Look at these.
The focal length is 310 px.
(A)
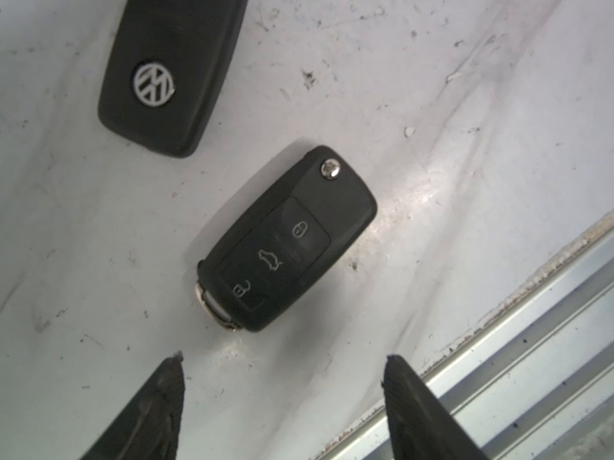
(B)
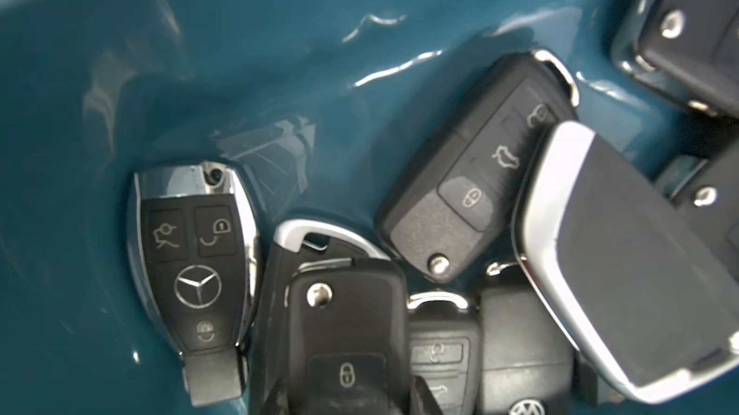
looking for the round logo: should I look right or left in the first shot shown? left
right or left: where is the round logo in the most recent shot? left
